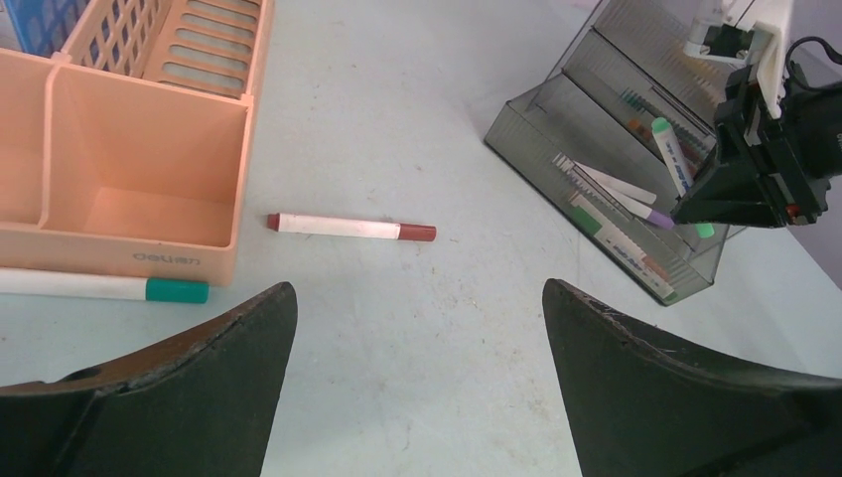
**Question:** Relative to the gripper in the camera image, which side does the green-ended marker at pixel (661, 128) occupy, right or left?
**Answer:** Right.

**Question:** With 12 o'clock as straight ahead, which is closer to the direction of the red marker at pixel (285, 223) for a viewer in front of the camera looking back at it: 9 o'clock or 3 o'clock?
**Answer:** 3 o'clock.

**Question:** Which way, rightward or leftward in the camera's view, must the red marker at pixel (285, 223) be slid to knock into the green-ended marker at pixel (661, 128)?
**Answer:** Rightward.

